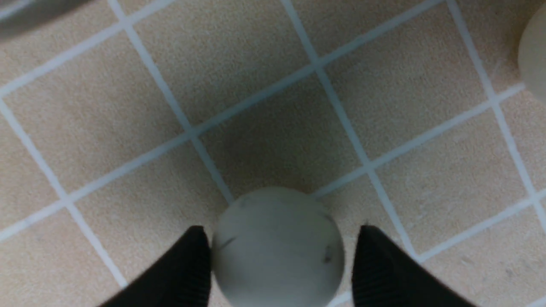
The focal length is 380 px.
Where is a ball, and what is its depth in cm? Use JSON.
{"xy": [279, 253], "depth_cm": 10.0}
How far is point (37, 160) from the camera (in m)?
0.127
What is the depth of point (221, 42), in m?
0.124
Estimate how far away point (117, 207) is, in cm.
13.1
